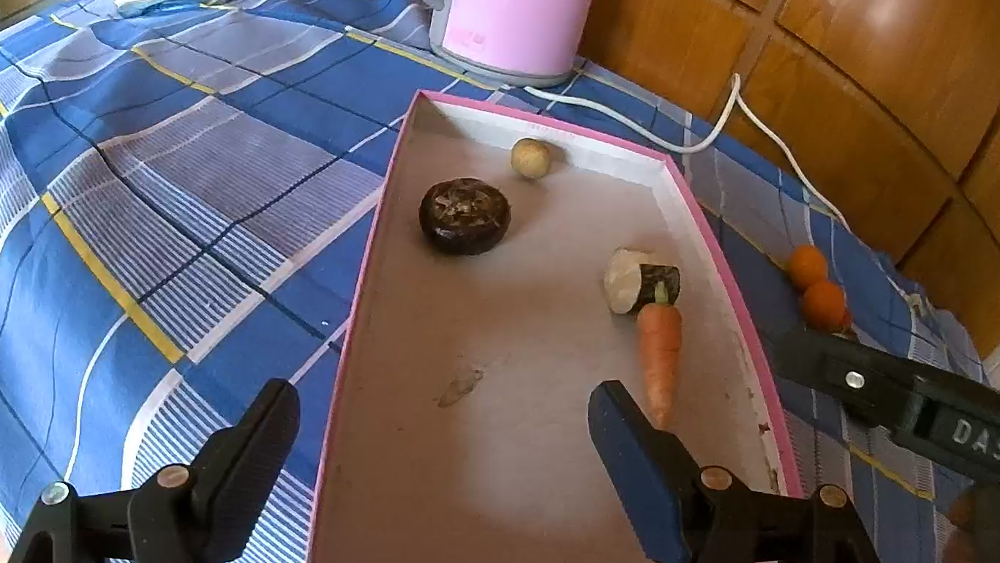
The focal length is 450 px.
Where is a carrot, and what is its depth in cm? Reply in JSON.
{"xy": [660, 363], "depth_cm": 17.6}
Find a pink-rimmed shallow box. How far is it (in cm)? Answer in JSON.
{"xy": [366, 279], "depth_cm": 17.2}
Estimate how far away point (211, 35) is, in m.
0.384
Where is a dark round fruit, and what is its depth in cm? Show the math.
Location: (465, 217)
Edges: (418, 217), (510, 217)
Size in pixels = 510 − 418 = 92 px
True size ≈ 4.5 cm
Distance from the camera = focal length × true size / size in pixels = 450 × 4.5 / 92 = 22.0 cm
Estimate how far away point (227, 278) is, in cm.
18.5
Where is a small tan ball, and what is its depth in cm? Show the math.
Location: (531, 158)
Edges: (510, 150), (551, 167)
Size in pixels = √((551 − 510)² + (167 − 150)²) = 44 px
True size ≈ 2.8 cm
Distance from the camera = focal length × true size / size in pixels = 450 × 2.8 / 44 = 28.6 cm
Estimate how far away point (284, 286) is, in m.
0.189
